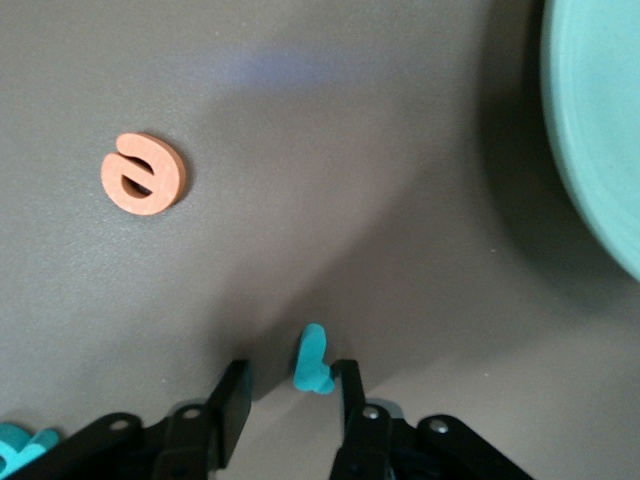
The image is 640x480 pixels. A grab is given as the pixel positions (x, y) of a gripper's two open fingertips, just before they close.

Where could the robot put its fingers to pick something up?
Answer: [[124, 101], [166, 240]]

